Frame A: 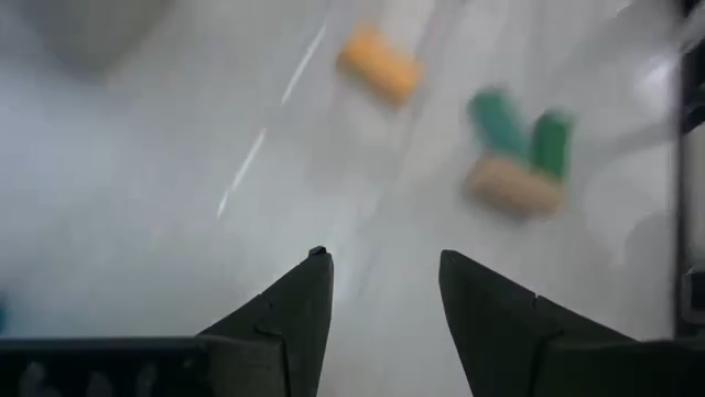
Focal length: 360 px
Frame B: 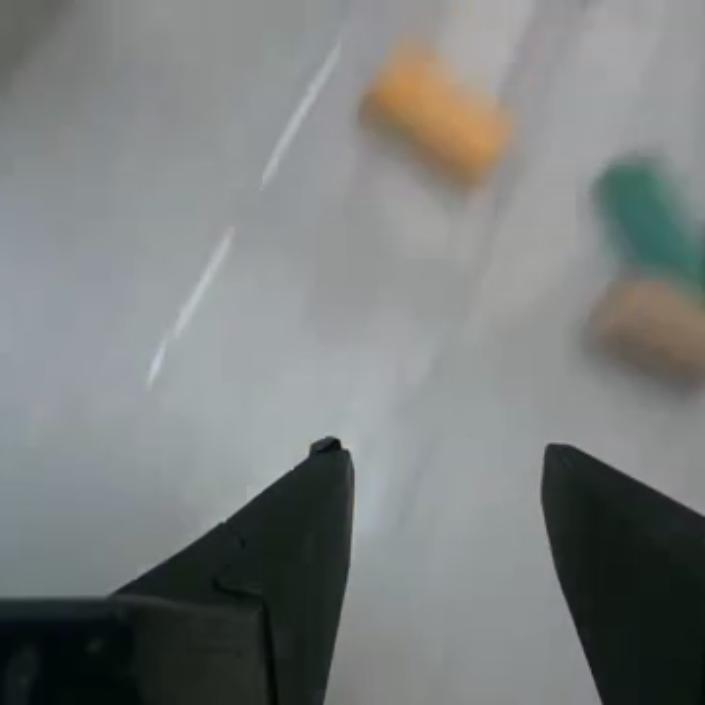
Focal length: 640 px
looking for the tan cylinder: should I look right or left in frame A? right
